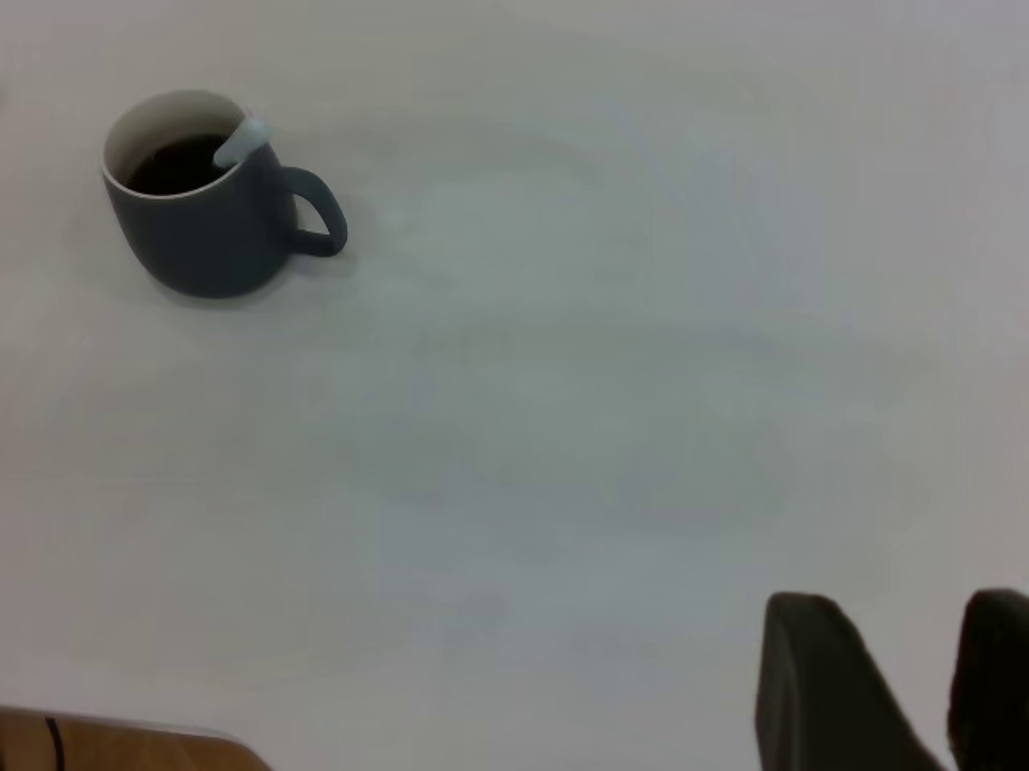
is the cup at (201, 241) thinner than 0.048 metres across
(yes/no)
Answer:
No.
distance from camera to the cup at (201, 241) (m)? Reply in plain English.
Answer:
Seen from the camera, the cup at (201, 241) lies at a depth of 0.535 metres.
